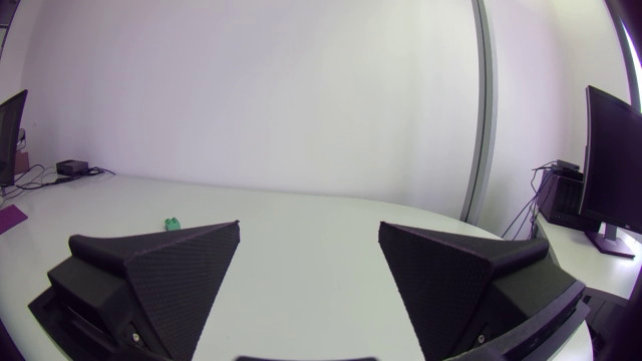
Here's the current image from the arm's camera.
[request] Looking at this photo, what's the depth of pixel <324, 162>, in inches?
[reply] 31.1 inches
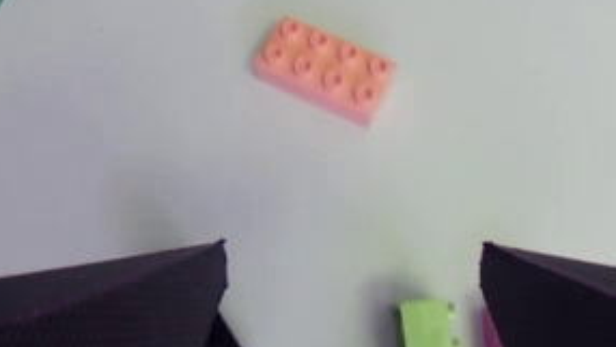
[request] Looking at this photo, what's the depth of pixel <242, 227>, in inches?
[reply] 9.1 inches
